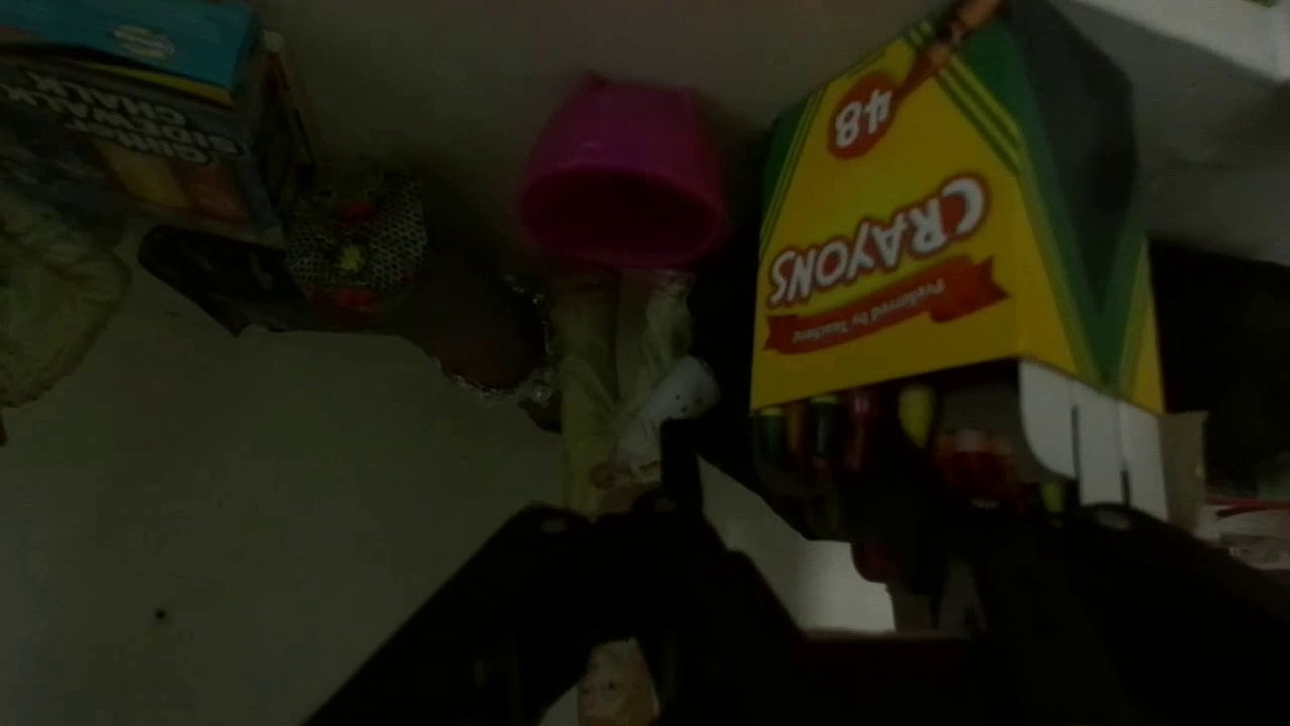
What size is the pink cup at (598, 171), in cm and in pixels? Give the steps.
Real size: about 5.0 cm
Edges: (529, 159), (720, 192)
Size in the image = sqrt((720 - 529)^2 + (192 - 159)^2) = 194 px
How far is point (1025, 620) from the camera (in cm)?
8.9
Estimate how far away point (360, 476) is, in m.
0.46
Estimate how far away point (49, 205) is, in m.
0.25
